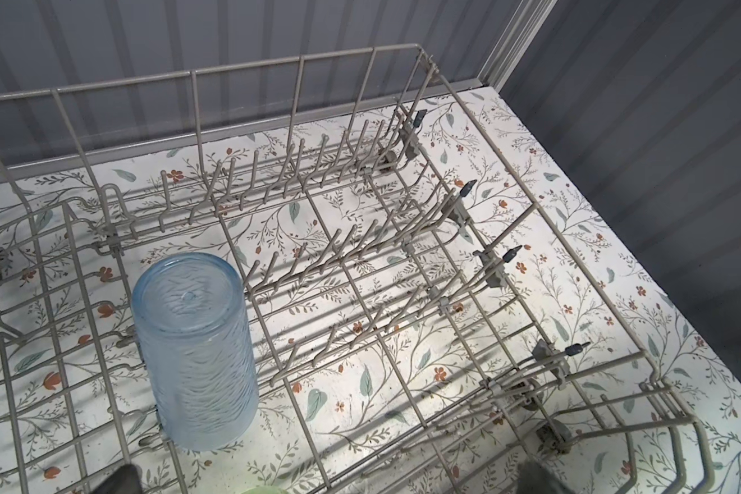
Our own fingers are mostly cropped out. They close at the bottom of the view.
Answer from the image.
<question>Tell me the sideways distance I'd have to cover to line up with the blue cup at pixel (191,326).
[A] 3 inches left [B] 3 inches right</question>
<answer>A</answer>
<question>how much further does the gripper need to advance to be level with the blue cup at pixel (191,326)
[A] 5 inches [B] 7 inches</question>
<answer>A</answer>
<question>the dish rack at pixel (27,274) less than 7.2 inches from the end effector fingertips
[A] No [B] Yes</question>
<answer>A</answer>
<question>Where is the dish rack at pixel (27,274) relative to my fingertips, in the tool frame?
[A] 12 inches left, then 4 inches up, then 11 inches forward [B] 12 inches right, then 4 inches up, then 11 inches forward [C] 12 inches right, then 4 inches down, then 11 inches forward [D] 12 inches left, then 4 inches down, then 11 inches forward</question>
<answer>D</answer>
